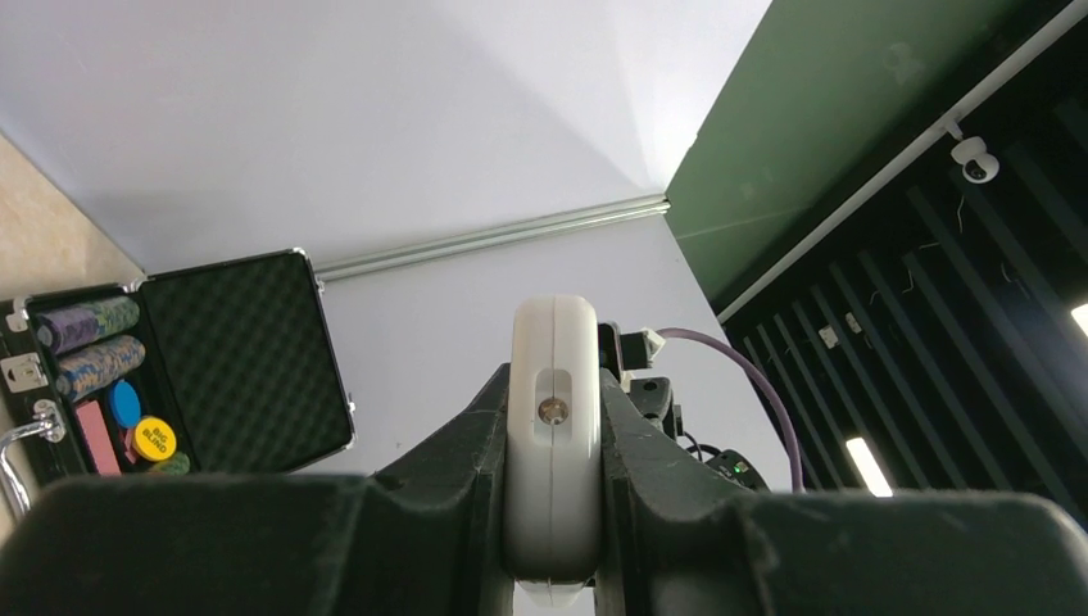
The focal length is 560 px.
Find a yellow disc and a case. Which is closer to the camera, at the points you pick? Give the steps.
Yellow disc: pixel (153, 435), depth ~ 62.1 cm
Case: pixel (236, 377), depth ~ 72.6 cm
Compare the depths: 62.1 < 72.6
Closer: yellow disc
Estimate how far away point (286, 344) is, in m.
0.76
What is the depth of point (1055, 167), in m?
1.52
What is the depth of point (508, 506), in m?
0.09
